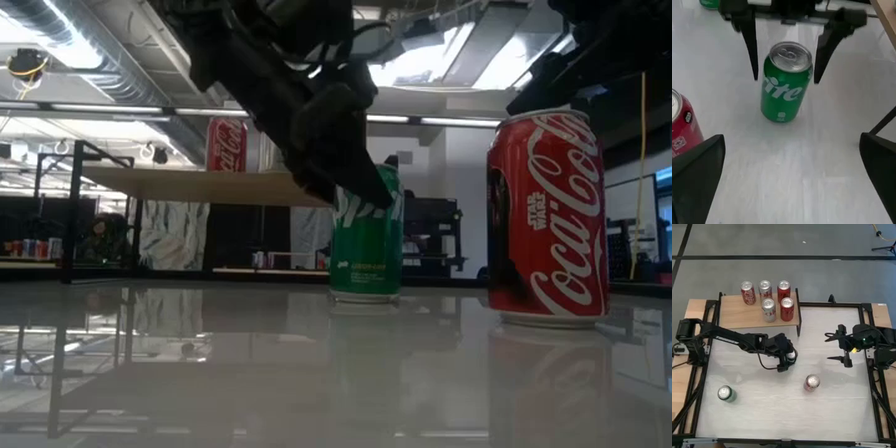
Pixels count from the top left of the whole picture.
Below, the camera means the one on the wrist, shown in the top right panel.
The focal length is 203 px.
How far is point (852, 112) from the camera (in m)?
0.377
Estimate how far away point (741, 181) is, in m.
0.287
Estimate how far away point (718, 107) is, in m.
0.351
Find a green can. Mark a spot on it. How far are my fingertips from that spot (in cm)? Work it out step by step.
Where the fingertips would meet: pixel (793, 147), depth: about 10.9 cm
Green can: pixel (787, 81), depth: about 25.2 cm
Forward = object depth - fingertip depth = 25.2 - 10.9 = 14.3 cm
Right of the fingertips: about 0.6 cm
Down from the fingertips: about -5.8 cm
Straight-line distance = sqrt(forward^2 + right^2 + down^2) = sqrt(14.3^2 + 0.6^2 + (-5.8)^2) = 15.4 cm
